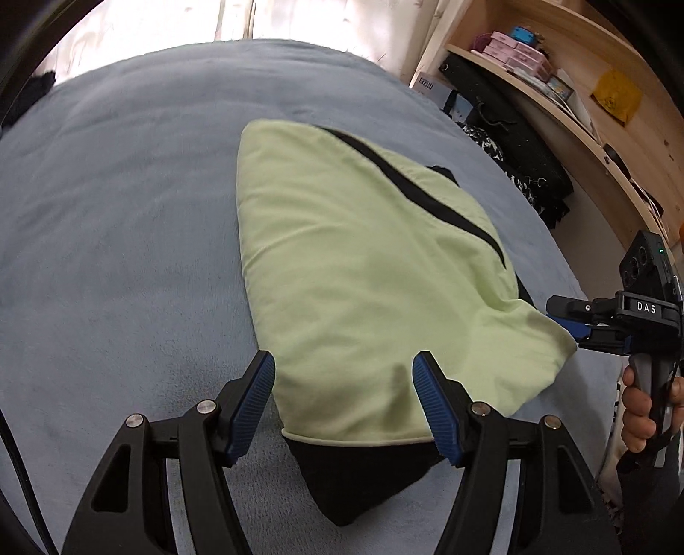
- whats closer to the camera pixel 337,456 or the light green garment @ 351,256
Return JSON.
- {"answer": "pixel 337,456"}
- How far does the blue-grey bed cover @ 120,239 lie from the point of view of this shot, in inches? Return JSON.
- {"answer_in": 6.4}
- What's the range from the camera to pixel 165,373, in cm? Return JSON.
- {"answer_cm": 13.4}
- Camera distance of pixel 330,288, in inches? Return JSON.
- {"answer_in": 5.8}
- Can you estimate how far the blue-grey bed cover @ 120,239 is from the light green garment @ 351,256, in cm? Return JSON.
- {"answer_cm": 19.3}
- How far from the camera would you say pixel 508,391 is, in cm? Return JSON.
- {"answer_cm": 15.2}
